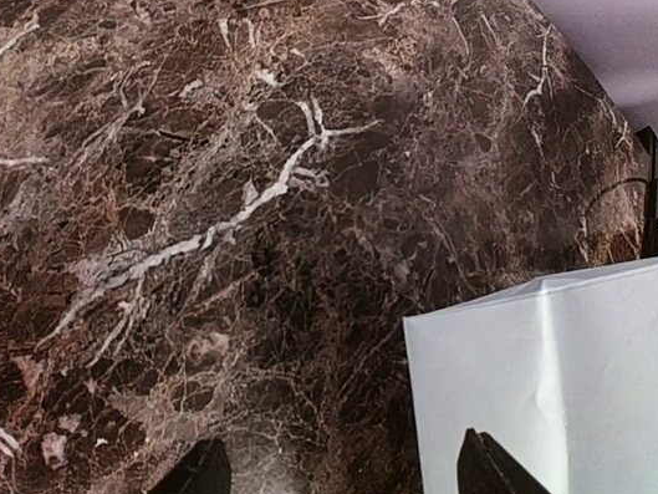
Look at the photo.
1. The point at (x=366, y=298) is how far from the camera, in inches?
The depth is 9.0 inches.
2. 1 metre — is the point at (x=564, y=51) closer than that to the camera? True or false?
true
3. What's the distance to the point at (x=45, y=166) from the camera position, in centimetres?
17.1 centimetres from the camera.
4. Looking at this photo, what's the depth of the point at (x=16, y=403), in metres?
I'd say 0.143 metres.
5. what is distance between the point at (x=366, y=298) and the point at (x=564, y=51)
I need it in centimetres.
I get 42.0 centimetres.
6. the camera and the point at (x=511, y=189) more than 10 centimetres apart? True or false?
true
